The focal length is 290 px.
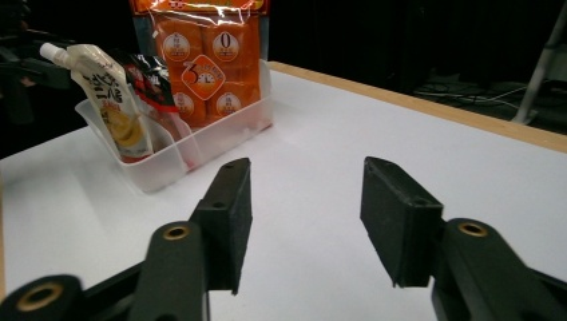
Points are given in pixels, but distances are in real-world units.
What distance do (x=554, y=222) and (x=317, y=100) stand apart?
1.114ft

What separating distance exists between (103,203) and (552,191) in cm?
48.2

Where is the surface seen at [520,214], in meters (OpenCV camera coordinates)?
(0.216, 0.049, 0.262)

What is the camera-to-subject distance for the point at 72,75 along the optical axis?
323 millimetres

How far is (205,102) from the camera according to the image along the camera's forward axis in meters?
0.417

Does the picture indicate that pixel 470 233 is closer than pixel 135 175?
Yes

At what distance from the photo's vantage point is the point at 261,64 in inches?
16.27

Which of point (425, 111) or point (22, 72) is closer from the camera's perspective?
point (22, 72)

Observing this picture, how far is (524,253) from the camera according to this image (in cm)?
23.1

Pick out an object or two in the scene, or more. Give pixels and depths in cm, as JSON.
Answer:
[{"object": "bin", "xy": [166, 163], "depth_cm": 34.3}, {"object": "orange bag", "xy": [206, 60], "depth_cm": 40.2}, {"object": "pouch", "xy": [114, 100], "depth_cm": 33.5}]

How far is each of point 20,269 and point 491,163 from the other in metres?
0.503

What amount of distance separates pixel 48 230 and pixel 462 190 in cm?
45.0

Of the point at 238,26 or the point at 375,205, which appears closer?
the point at 375,205

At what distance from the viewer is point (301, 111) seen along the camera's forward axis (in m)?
0.471

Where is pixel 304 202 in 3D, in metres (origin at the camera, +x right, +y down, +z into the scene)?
(0.022, 0.045, 0.309)

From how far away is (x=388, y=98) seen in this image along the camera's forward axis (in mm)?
505

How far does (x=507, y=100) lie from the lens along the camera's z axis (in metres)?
1.679

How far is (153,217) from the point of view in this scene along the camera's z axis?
321 mm
